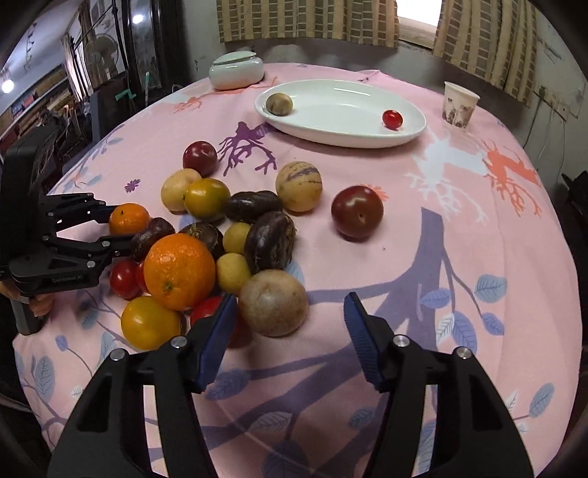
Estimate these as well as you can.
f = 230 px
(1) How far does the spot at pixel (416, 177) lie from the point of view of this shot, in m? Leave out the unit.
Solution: 0.215
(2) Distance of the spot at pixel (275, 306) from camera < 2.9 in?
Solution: no
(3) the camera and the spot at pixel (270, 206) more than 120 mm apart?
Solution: yes
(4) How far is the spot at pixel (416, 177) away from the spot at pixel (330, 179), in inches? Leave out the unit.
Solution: 3.9
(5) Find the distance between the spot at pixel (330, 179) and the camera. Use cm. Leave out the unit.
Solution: 21.4
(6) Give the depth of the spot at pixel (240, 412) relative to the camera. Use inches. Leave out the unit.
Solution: 4.0
